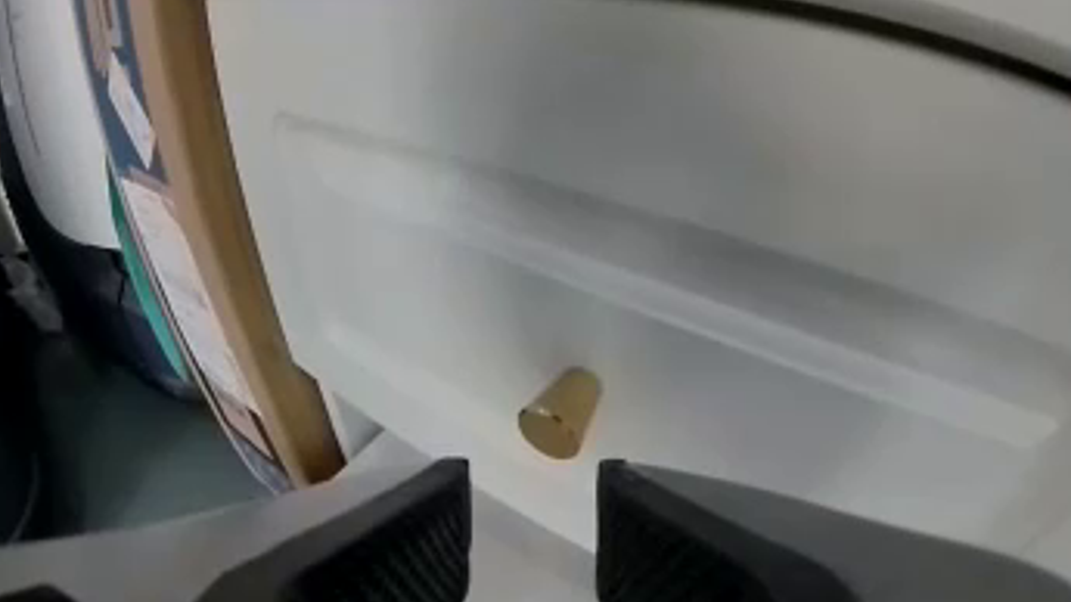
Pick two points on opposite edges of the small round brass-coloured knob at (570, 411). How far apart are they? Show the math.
Real span ≈ 2.8 cm
Edges: (533, 449), (601, 381)
Span in the image = √((601 − 533)² + (449 − 381)²) = 96 px
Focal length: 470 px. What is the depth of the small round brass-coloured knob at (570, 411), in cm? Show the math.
Depth = focal length × real span / span in the image = 470 × 2.8 / 96 = 13.7 cm
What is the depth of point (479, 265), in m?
0.142
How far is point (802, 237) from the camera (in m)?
0.087
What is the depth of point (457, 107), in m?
0.119
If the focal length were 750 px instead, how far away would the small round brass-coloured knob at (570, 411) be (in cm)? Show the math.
Depth = focal length × real span / span in the image = 750 × 2.8 / 96 = 21.9 cm
